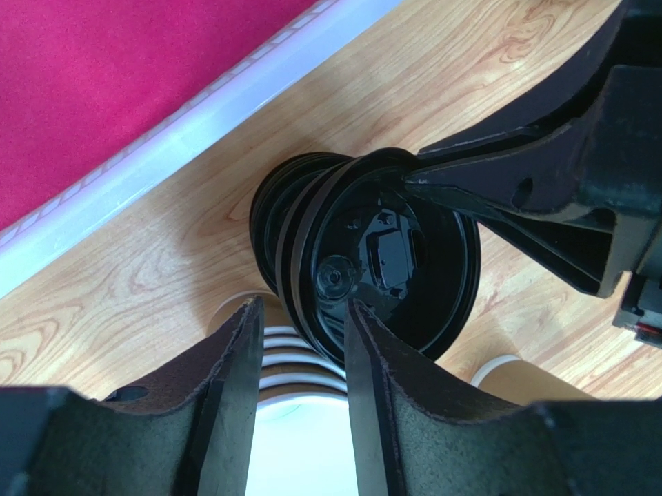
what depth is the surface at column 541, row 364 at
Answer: 38.7 centimetres
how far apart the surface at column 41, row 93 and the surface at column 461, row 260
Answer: 18.2 centimetres
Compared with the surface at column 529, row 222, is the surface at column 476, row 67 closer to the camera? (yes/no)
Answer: No
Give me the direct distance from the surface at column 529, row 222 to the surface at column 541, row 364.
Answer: 28.5 centimetres
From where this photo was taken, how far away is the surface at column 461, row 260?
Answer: 19.1 centimetres
